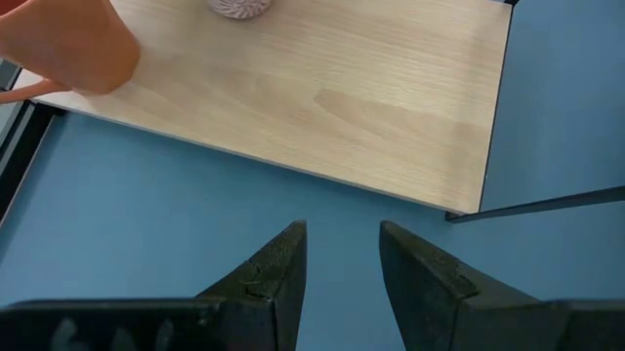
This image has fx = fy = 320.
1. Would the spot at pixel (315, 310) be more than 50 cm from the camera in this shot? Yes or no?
no
